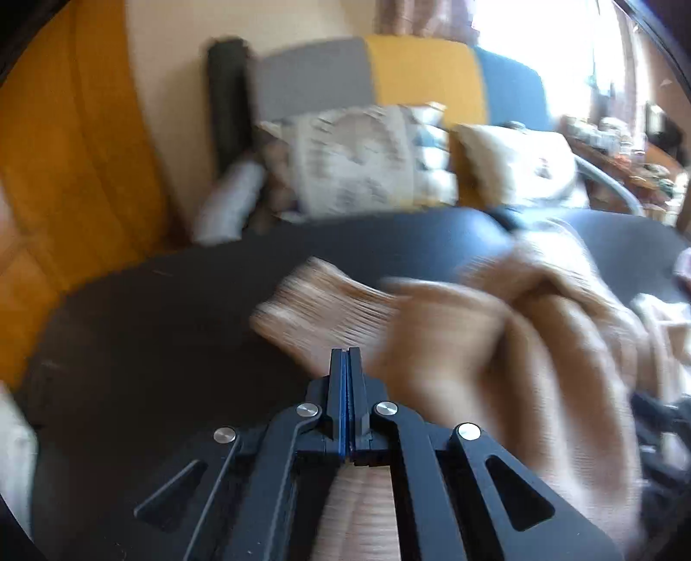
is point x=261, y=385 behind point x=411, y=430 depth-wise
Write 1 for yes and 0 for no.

1

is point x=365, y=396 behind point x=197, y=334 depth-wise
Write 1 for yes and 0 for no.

0

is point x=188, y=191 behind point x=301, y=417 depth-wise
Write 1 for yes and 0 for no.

1

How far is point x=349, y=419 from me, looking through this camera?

The depth is 79 mm.

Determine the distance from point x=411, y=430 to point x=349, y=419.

~22 mm

